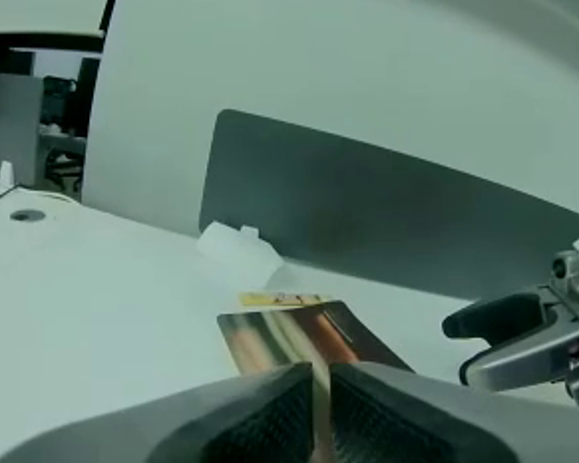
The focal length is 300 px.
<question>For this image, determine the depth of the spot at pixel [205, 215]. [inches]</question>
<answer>Its depth is about 21.5 in.</answer>
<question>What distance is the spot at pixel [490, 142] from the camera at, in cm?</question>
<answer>Around 71.0 cm.</answer>
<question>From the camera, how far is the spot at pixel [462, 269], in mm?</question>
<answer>The depth is 552 mm.</answer>
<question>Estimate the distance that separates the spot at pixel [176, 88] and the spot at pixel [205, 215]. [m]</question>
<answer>About 0.443 m, straight-line.</answer>
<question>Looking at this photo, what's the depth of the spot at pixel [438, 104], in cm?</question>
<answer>69.9 cm.</answer>
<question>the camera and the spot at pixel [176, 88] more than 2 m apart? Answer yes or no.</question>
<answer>No.</answer>
